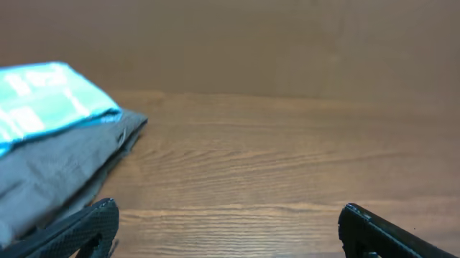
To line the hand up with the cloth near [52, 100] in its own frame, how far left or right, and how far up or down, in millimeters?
243 mm left, 31 mm down

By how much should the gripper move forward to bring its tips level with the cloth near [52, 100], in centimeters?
22.9 cm

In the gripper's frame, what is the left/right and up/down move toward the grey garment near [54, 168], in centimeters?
18.8 cm left, 7.4 cm down

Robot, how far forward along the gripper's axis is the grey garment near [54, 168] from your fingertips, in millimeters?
133 mm

